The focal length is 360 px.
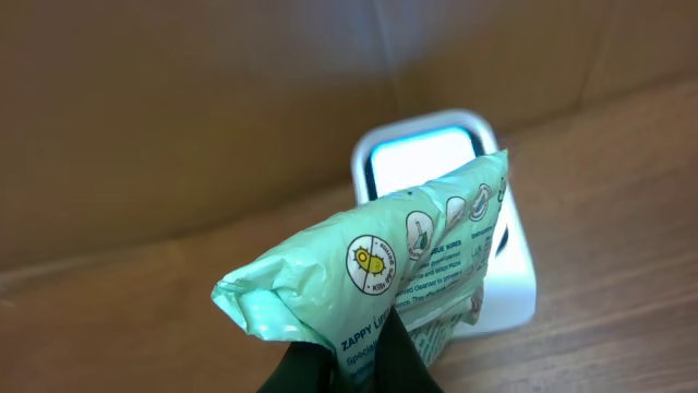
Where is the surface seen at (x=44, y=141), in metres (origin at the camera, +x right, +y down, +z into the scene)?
(-0.223, -0.041, 0.255)

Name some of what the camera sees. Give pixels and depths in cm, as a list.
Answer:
- cardboard wall (164, 109): 24.5 cm
- mint-green wipes pack (404, 272): 8.6 cm
- white scanner (513, 272): 19.5 cm

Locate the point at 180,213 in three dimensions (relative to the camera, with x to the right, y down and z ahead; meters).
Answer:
(-0.169, 0.016, 0.352)

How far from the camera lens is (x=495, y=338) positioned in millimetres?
239

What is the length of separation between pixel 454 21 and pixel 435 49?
0.069ft

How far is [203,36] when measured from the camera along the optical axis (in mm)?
204

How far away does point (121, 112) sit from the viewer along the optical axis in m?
0.24

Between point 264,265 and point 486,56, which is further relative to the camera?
point 486,56

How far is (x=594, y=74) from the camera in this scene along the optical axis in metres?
0.27

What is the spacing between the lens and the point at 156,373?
0.30 m

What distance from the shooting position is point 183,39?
0.20 meters

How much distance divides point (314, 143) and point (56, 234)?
28.8 cm

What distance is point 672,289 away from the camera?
0.22m

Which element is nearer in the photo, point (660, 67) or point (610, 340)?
point (610, 340)

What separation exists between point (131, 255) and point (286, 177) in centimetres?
19.5

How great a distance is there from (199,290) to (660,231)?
1.208 ft

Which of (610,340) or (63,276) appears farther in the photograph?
(63,276)

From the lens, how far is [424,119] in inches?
9.36
